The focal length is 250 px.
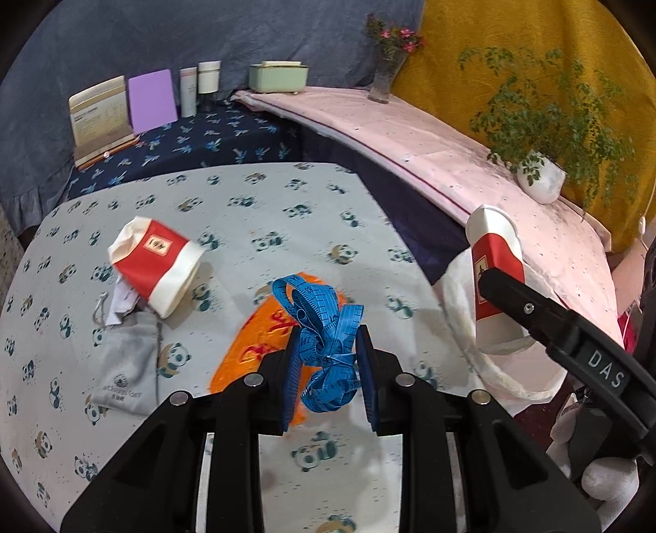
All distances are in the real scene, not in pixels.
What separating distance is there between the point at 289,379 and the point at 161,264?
17.5 cm

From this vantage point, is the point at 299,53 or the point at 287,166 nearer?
the point at 287,166

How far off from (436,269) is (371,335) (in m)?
0.494

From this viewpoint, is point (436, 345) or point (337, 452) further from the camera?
point (436, 345)

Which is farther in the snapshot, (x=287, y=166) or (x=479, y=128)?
(x=479, y=128)

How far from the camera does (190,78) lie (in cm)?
58.4

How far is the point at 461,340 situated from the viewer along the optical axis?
0.234 meters

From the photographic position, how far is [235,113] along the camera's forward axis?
0.724m

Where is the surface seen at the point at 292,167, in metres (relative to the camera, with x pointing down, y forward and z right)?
(-0.176, 0.423, -0.065)

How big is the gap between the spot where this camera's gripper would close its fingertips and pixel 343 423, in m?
0.101

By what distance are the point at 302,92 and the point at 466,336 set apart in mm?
934

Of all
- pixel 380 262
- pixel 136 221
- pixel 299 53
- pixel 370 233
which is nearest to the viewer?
pixel 136 221

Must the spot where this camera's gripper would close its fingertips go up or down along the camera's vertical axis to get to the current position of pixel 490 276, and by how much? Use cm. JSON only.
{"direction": "up", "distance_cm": 2.9}

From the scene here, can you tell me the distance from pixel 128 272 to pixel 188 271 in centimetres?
5.9

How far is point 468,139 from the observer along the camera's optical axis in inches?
31.66

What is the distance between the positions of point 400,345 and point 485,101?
102.2cm

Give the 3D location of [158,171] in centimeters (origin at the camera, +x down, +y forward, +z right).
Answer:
(-21.7, 45.2, -39.2)

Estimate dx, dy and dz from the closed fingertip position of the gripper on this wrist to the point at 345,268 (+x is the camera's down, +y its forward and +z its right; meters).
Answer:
(-0.032, 0.151, 0.018)

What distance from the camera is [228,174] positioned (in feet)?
1.233

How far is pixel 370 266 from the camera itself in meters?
0.291

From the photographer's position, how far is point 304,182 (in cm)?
39.2

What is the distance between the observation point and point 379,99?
0.906m

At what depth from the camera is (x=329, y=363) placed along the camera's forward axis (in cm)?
10.7

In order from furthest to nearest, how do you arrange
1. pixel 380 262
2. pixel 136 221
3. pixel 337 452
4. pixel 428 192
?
pixel 428 192, pixel 380 262, pixel 136 221, pixel 337 452

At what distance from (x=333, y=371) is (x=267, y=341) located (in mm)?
97

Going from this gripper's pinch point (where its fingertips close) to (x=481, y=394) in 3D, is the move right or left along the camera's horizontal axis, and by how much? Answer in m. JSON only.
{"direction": "right", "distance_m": 0.049}

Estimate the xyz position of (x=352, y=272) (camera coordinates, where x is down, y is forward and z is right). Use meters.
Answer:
(0.007, 0.280, 0.026)
